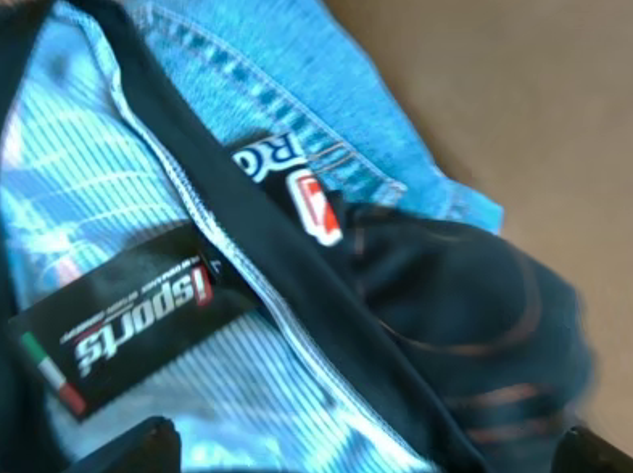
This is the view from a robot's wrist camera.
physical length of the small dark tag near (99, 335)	2 inches
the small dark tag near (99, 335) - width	1 inch
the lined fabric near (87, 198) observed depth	5 inches
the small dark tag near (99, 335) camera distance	5 inches
